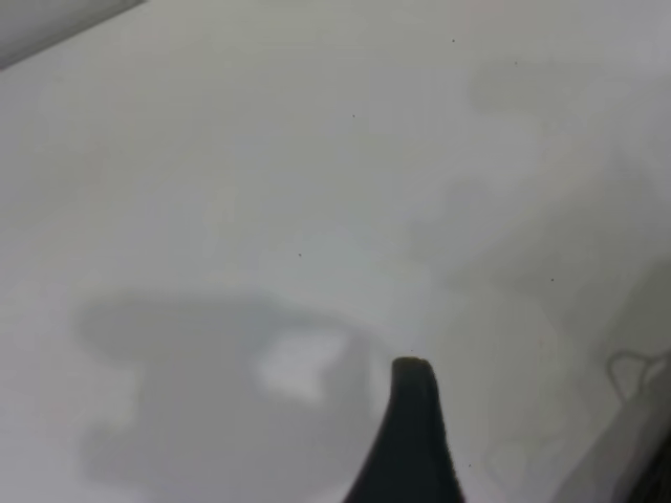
> Along the viewing direction, how far away is point (80, 147)? Use a full sentence.
Point (80, 147) lies at roughly 28.5 cm from the camera.
> Need the closer of point (389, 450) and point (411, 117) to the camera. Use a full sentence.
In the comparison between point (389, 450) and point (411, 117), the closer to the camera is point (389, 450).
> Range to point (397, 35)? Use a full sentence.
The distance between the lens and point (397, 35) is 32.0 cm.
